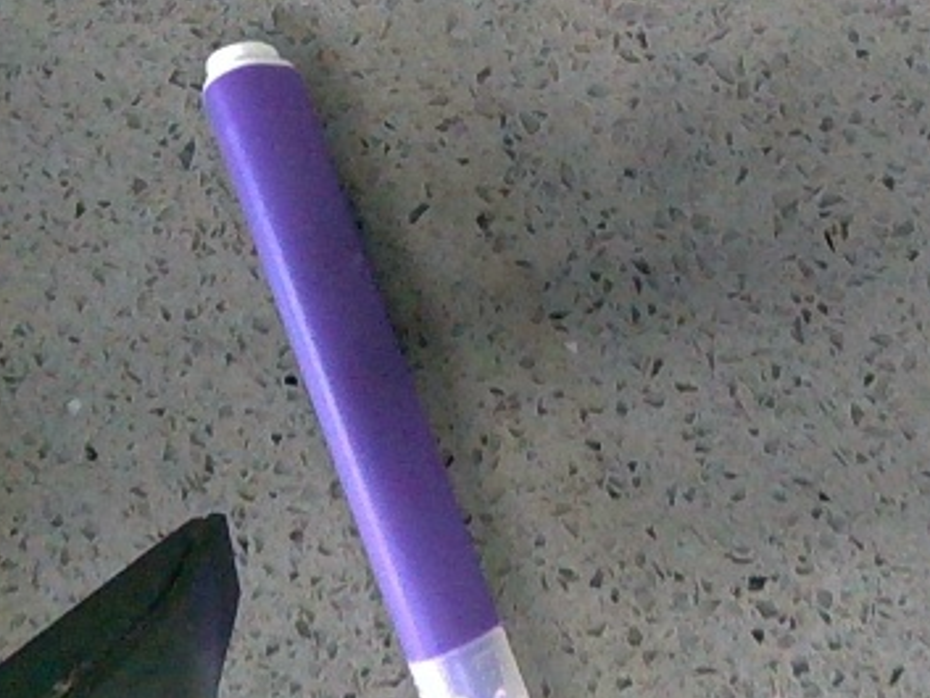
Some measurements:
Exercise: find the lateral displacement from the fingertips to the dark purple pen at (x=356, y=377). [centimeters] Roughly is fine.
left 4

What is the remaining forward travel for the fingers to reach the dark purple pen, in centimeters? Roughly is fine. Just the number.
5

